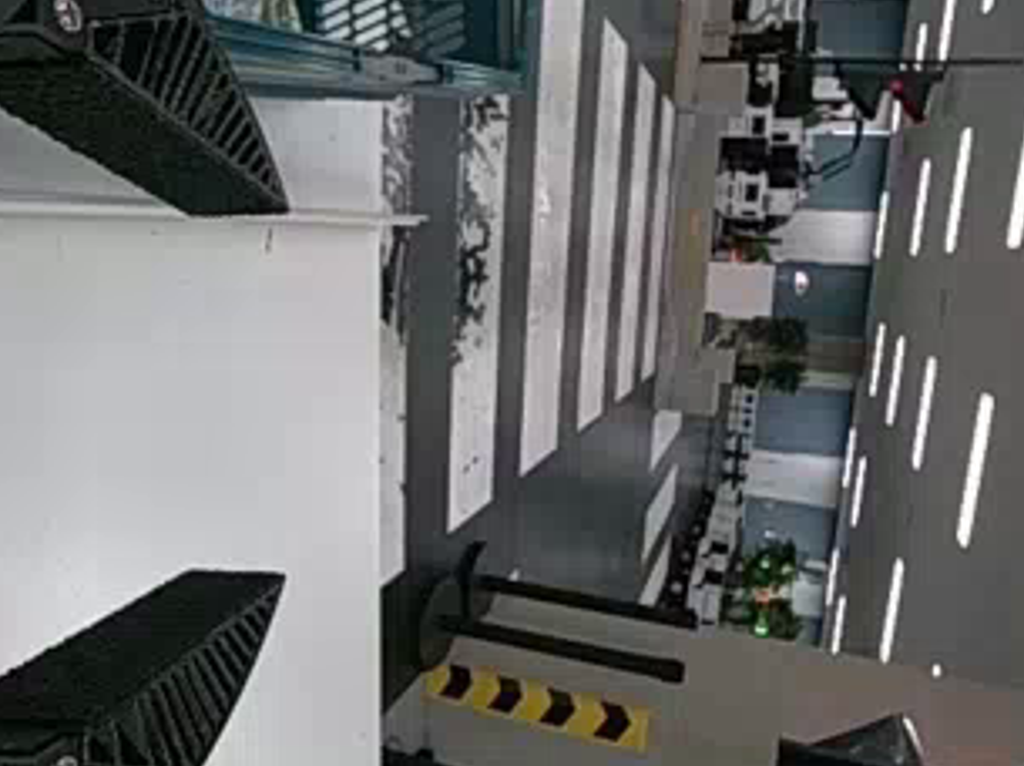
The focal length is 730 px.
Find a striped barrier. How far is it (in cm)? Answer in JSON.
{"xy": [582, 717], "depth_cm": 243.1}
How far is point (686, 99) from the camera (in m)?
5.996
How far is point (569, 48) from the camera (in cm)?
331.3
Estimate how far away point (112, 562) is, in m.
0.392
